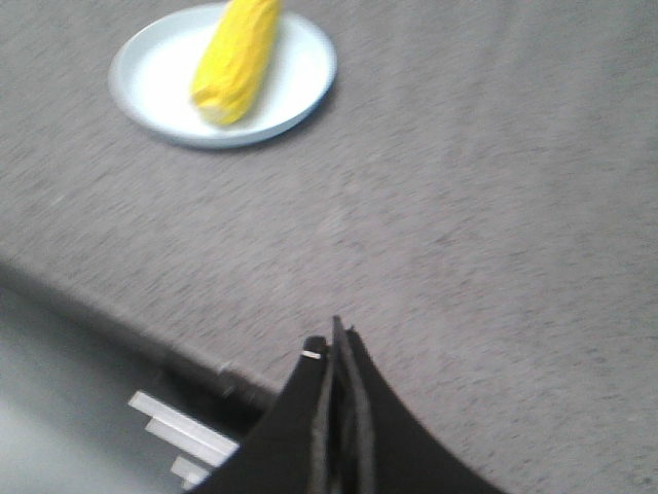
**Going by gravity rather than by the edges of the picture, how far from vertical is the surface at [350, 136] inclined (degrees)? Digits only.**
90

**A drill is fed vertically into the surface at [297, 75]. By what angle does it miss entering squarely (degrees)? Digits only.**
10

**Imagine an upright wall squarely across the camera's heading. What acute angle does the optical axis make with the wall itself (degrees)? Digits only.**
36

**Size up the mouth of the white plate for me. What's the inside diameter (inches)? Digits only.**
7

